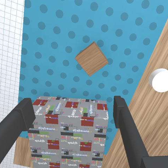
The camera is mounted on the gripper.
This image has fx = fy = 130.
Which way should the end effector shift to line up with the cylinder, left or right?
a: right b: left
a
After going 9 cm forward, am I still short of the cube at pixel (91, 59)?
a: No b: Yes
b
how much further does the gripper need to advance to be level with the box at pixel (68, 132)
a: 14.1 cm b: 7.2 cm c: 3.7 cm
a
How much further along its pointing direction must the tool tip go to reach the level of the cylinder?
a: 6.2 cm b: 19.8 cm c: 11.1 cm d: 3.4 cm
b
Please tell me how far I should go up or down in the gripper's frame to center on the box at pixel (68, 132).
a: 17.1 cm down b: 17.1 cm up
a
